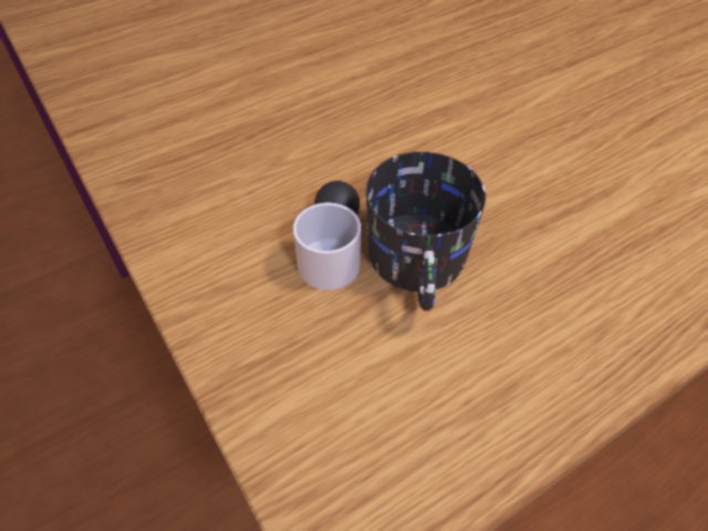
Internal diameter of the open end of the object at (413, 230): 96 millimeters
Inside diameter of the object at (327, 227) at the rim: 52 millimeters
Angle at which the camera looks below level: 52 deg
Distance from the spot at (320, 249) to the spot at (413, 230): 90 millimeters
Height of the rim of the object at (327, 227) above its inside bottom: 45 millimeters
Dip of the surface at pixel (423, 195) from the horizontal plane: 87 deg
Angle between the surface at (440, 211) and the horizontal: 86 deg
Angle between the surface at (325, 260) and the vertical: 0 deg
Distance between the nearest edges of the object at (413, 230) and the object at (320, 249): 7 millimeters
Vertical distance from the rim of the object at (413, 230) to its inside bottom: 74 millimeters
